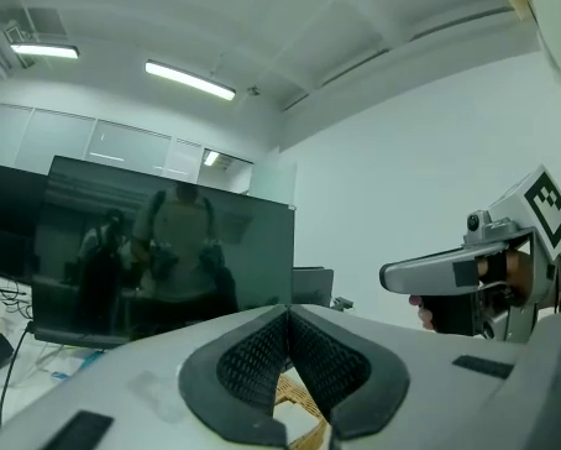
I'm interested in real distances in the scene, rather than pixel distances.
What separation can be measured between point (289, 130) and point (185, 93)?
5.948ft

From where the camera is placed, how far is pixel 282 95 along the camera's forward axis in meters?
2.985

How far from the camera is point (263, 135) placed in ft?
10.300

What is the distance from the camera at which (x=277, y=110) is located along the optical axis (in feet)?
10.659

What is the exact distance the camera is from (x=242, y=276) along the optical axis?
44.2 cm

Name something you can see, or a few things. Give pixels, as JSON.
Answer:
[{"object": "wicker box", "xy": [302, 403]}]

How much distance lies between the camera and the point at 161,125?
2.238 m

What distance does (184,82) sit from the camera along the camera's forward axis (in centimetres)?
177.8

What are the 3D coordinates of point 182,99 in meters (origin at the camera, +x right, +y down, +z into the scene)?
(-1.531, -1.925, 2.332)

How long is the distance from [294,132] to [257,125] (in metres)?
0.749

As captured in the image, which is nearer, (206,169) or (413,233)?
(413,233)

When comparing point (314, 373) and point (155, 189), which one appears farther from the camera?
point (155, 189)

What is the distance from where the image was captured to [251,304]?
0.445m

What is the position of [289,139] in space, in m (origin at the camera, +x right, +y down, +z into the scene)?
(0.153, -1.426, 2.897)

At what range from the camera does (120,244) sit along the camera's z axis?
0.295m

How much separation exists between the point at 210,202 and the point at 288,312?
14.40 inches

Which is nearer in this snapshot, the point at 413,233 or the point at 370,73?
the point at 413,233

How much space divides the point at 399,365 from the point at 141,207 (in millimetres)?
430
